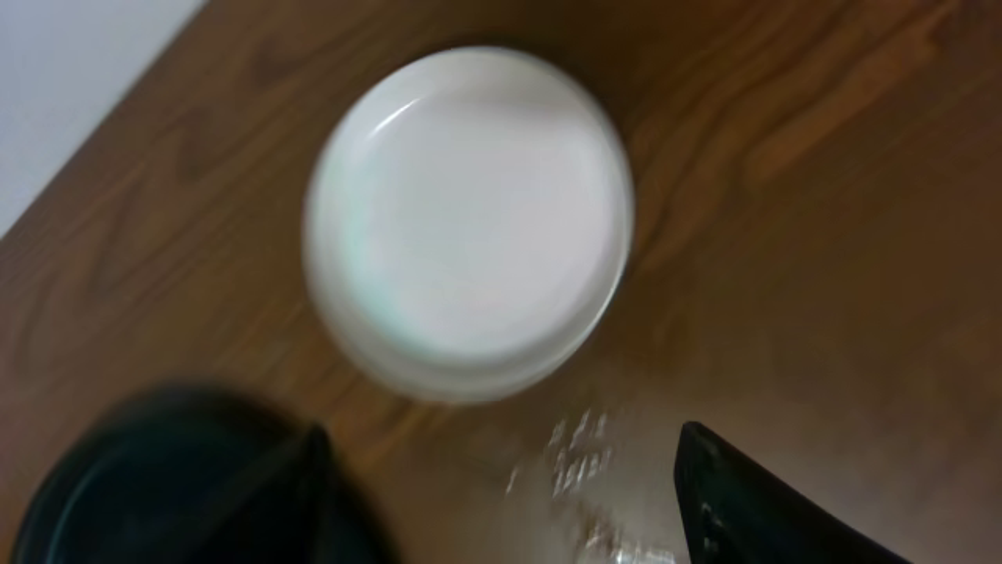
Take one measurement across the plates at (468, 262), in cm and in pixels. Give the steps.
Real size ≈ 19.8 cm
Edges: (468, 47), (468, 403)
Size in the image = 403 - 47 = 356 px
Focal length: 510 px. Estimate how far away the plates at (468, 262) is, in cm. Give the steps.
Depth = focal length * real size / size in the image = 510 * 19.8 / 356 = 28.4 cm
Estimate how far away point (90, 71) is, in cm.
36.0
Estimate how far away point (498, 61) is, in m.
0.27
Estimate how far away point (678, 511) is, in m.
0.26
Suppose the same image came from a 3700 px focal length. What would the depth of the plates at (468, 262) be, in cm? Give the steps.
Depth = focal length * real size / size in the image = 3700 * 19.8 / 356 = 205.8 cm
